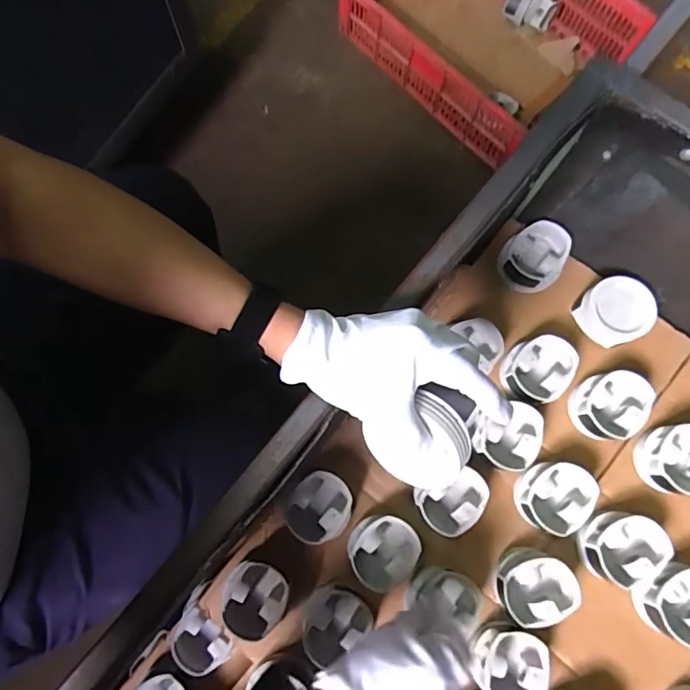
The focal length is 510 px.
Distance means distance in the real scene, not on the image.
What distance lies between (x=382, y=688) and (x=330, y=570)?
17.4 centimetres

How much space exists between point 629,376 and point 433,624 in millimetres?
354

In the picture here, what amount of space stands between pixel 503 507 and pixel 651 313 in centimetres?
28.0

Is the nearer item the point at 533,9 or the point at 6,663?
the point at 6,663

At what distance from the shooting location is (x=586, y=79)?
0.452 metres

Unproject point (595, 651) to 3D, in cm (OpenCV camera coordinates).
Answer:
(27.3, 33.7, 57.4)

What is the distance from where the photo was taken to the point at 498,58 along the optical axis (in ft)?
4.459

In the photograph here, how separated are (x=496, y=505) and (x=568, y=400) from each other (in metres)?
0.152

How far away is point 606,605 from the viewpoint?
598mm

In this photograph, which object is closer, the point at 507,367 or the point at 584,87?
the point at 584,87

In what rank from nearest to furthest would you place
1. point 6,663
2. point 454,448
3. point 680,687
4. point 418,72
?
point 454,448 < point 6,663 < point 680,687 < point 418,72

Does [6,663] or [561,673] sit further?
[561,673]

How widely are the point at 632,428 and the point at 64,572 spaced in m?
0.606

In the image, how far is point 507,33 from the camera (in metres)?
1.312

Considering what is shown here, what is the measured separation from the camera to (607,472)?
61.0 centimetres

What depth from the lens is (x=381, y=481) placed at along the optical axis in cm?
60.9

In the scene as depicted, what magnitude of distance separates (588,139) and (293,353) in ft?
1.260

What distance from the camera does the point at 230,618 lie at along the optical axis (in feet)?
1.735

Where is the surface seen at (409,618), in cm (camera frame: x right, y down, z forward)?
(5.7, 24.5, 45.7)

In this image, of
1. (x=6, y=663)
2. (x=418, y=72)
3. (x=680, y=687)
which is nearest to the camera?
(x=6, y=663)

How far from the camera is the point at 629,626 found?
586 mm

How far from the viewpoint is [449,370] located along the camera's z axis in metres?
0.343

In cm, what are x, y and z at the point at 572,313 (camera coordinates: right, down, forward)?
(28.2, -3.9, 65.2)
